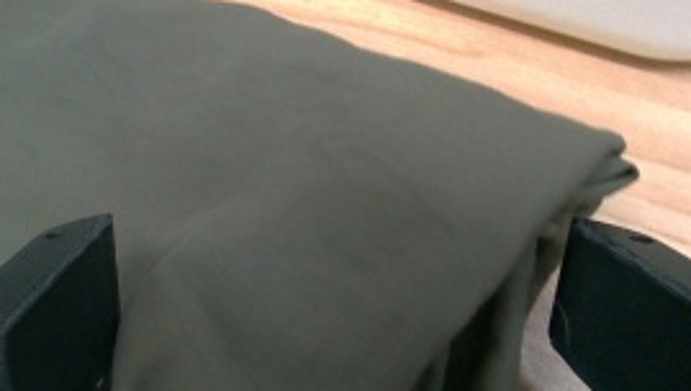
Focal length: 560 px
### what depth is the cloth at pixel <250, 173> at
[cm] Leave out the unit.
10.8

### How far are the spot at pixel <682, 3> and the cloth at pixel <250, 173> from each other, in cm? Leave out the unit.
12.6

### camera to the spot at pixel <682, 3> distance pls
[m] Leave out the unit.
0.160

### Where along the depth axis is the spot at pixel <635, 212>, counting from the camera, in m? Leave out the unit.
0.133

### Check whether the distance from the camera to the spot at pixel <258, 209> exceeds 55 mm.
yep

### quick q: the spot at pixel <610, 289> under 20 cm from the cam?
yep

